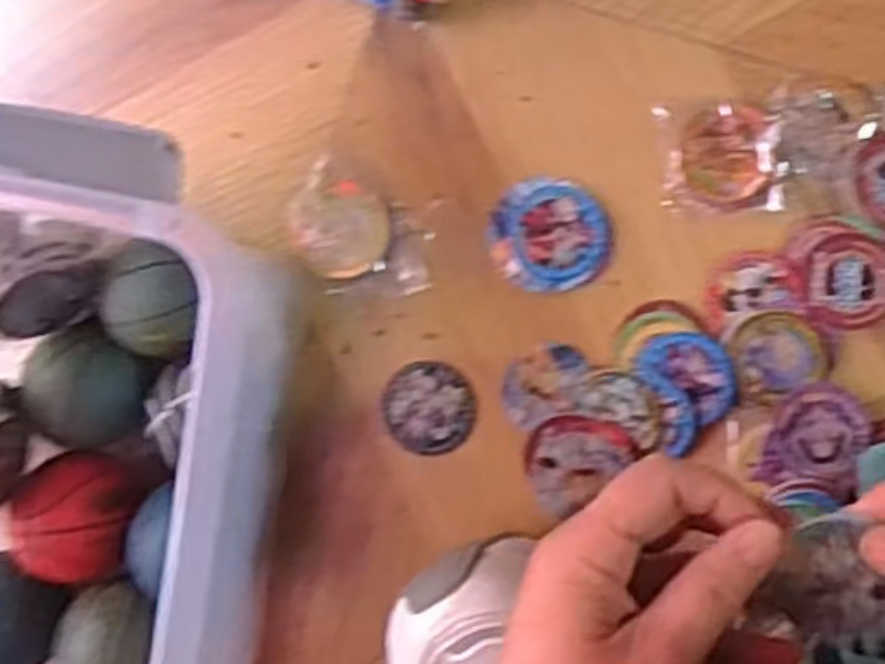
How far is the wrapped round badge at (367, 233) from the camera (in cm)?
52.0
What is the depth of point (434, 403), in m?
0.51
